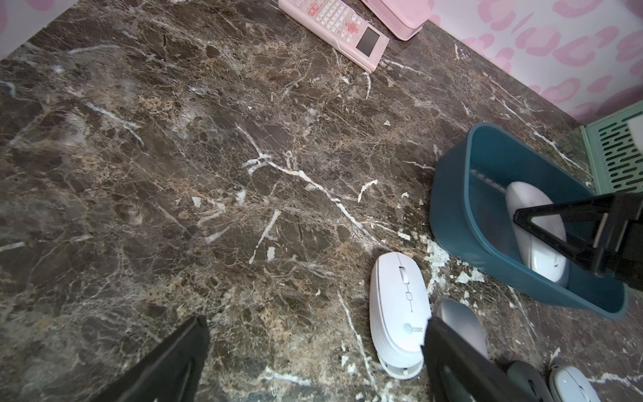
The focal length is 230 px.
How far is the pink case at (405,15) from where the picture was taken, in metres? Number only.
0.368
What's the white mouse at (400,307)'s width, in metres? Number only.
0.059
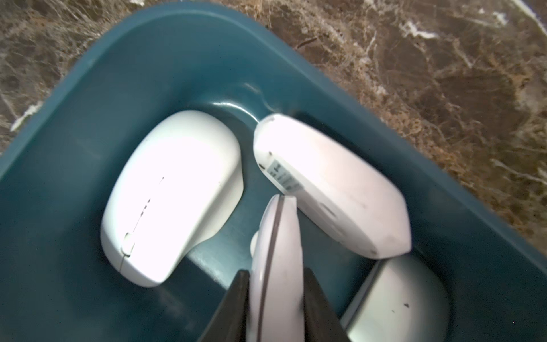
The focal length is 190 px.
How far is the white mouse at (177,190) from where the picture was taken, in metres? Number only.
0.107
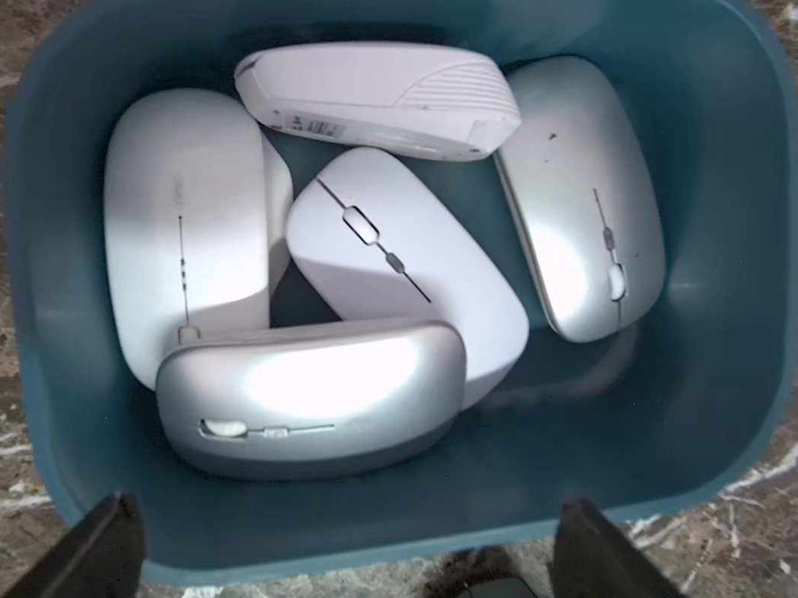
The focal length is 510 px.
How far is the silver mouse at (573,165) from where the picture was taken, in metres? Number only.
0.198
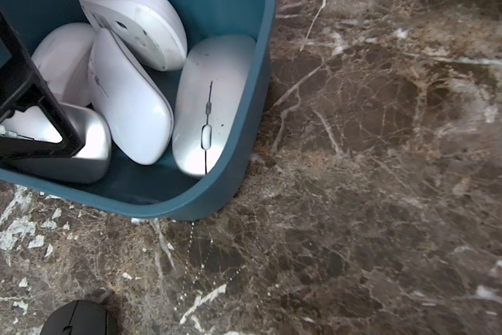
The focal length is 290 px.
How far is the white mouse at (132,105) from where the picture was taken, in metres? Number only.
0.211
